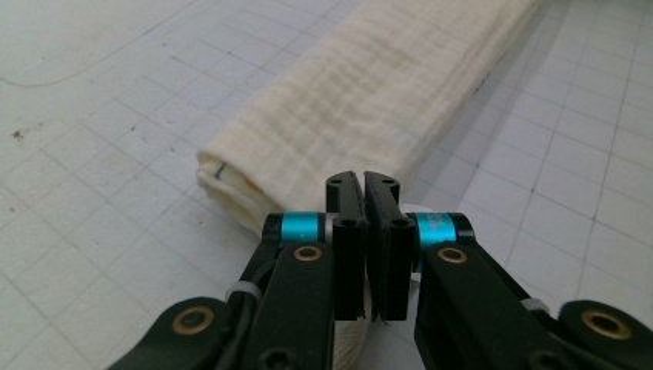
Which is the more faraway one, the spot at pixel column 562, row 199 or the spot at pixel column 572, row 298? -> the spot at pixel column 562, row 199
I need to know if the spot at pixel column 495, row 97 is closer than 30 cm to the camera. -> yes
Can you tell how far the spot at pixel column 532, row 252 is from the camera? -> 12.1 cm
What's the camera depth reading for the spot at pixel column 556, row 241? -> 12.3 cm
